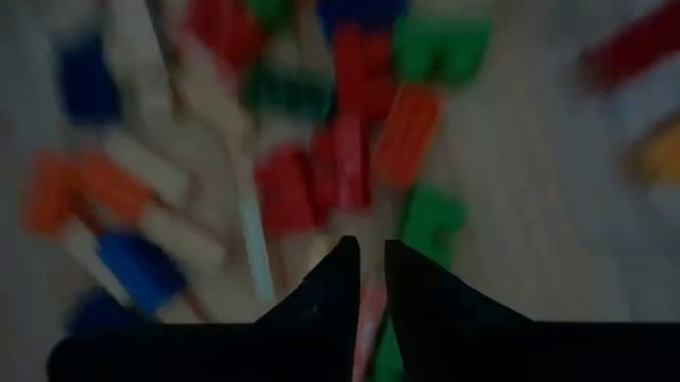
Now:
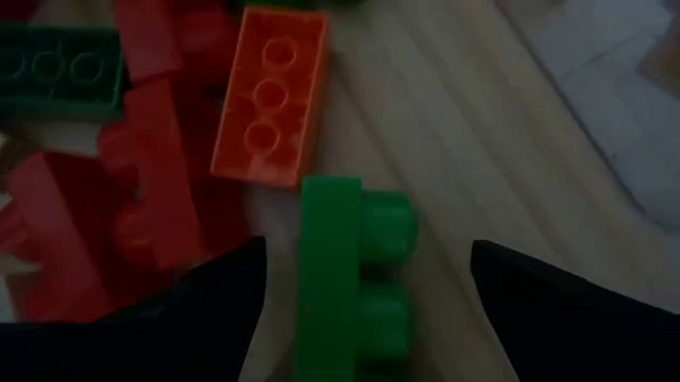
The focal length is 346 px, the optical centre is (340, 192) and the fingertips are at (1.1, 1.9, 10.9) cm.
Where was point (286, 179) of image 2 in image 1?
[407, 179]
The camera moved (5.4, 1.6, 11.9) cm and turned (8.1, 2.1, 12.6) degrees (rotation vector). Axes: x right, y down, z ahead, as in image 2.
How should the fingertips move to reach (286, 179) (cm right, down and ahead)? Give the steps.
Same point in image 1: (407, 179)
Lens distortion: small
Corrected for the turn = (407, 179) rotated by (-8.1, -2.1, -12.6) degrees = (395, 215)
Disparity in x = 395 − 286 = 109 px
Pixels from centre = 395 − 340 = 55 px
Depth = (focal length × move right − pixels from centre × move ahead) / disparity = (346 × 5.4 − 55 × 11.9) / 109 = (1868.4 − 654.5) / 109 = 1213.9 / 109 = 11.1 cm
Right of the camera = (x − centre x) × depth / focal length = (286 − 340) × 11.1 / 346 = -1.7 cm
Down from the camera = (y − centre y) × depth / focal length = (179 − 192) × 11.1 / 346 = -0.4 cm
Offset = (right, down, depth) − fingertips = (-1.7, -0.4, 11.1) − (1.1, 1.9, 10.9) = (-2.8, -2.3, 0.2) cm
Between the fingers? no
